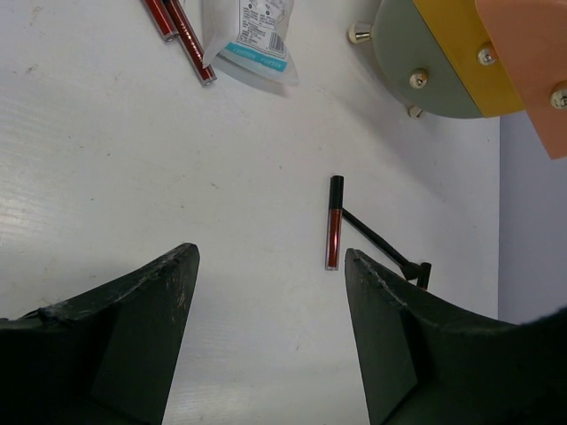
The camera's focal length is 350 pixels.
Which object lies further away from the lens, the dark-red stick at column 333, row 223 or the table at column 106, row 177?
the dark-red stick
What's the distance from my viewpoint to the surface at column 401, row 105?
50.3 centimeters
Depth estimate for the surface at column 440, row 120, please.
58.4 centimeters
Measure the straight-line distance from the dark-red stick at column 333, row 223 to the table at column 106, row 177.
22.7 centimeters
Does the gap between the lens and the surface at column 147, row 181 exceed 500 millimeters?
nope
